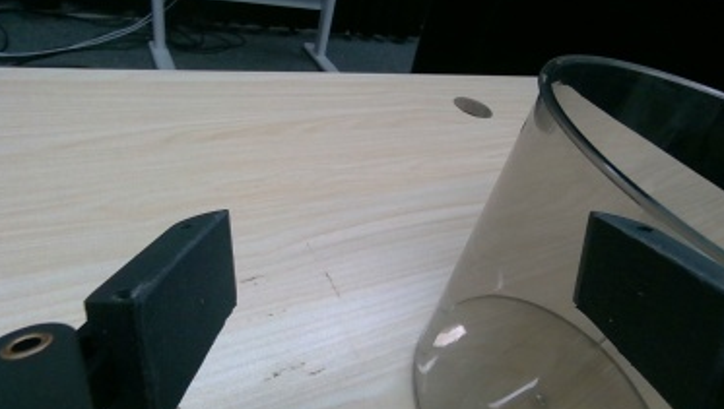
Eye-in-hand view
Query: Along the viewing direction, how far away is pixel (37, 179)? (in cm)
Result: Approx. 26.0 cm
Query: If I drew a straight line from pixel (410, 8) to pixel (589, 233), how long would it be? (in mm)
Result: Approx. 2876 mm
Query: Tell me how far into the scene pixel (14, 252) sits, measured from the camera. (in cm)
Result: Approx. 21.9 cm
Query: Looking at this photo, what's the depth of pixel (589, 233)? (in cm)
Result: Approx. 9.1 cm
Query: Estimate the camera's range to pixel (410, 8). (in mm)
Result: Approx. 2666 mm
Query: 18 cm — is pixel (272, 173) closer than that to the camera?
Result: No
